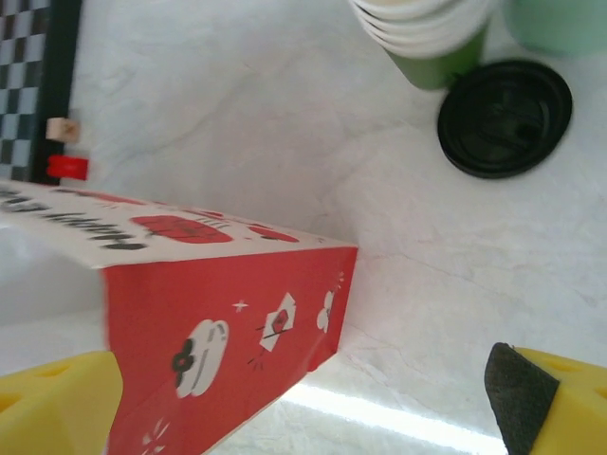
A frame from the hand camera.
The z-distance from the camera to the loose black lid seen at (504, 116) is 29 cm.
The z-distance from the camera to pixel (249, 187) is 42 cm.
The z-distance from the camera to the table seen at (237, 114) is 43 cm.
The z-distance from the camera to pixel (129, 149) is 51 cm.
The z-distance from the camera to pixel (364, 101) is 36 cm.
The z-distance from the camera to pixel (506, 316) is 30 cm.
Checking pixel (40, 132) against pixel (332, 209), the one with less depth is pixel (332, 209).
